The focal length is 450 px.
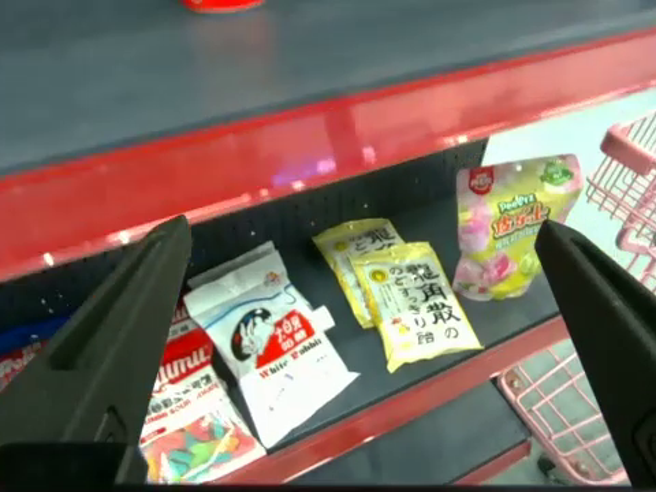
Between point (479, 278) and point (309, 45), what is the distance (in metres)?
0.448

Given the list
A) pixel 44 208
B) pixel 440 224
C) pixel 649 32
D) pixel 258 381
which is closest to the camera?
pixel 44 208

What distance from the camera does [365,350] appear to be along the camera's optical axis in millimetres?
591

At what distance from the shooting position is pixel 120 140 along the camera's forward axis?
200 millimetres

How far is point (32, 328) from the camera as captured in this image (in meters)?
0.587

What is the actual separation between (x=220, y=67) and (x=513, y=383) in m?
0.940

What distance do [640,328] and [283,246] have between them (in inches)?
25.15

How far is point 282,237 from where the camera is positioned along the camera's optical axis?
0.699m

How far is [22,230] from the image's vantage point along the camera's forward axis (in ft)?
0.626

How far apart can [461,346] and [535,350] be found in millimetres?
132

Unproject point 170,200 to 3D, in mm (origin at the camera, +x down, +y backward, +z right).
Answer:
(-21, -211, -74)

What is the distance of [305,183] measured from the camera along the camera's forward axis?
0.231 meters

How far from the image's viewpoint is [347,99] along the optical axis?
228 mm

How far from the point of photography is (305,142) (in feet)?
0.742

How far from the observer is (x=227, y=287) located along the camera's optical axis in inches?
23.32

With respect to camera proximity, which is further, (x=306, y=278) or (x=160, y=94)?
(x=306, y=278)

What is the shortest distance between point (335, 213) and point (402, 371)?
0.887 feet

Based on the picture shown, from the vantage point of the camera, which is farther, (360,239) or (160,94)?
(360,239)

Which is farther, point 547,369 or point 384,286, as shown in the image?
point 547,369

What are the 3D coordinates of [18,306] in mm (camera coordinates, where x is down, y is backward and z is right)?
(78, -574, -398)

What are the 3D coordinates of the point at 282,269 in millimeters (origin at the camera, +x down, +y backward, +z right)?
(34, -627, -64)

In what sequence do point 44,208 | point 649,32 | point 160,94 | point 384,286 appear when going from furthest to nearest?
point 384,286 > point 649,32 > point 160,94 > point 44,208

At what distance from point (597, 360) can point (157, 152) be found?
0.186 metres
